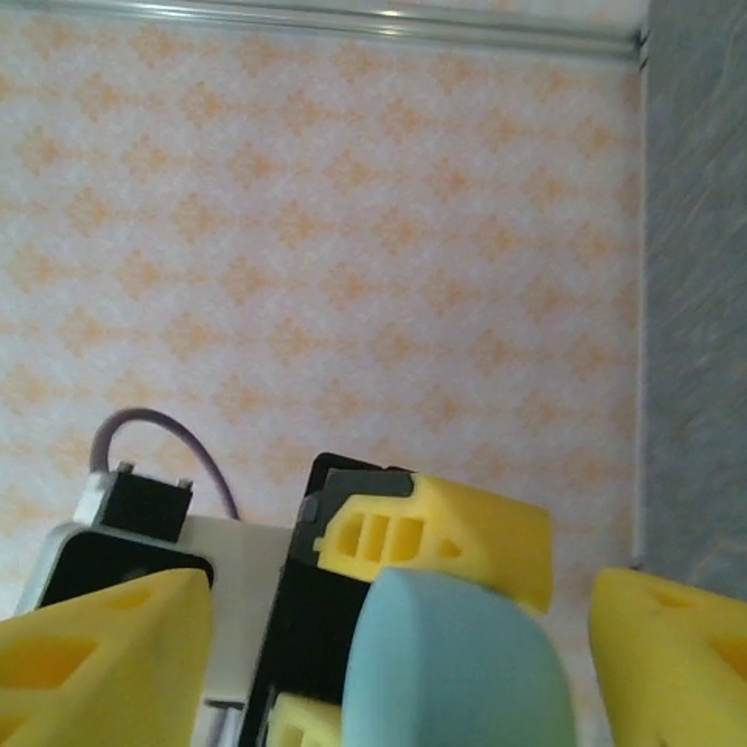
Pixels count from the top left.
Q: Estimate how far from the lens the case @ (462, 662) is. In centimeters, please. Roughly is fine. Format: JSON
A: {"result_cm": 8}
